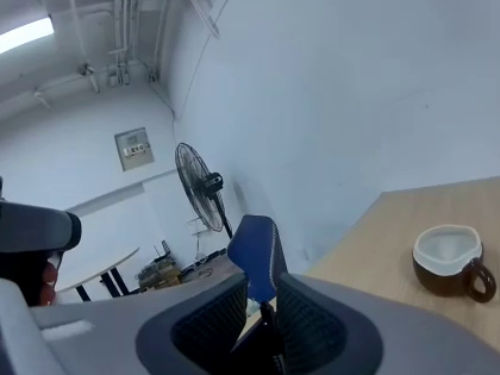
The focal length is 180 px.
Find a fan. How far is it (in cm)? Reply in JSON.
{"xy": [201, 183], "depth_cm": 148.8}
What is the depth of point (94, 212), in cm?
200.5
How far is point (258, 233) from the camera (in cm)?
72.5
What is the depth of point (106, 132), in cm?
213.3
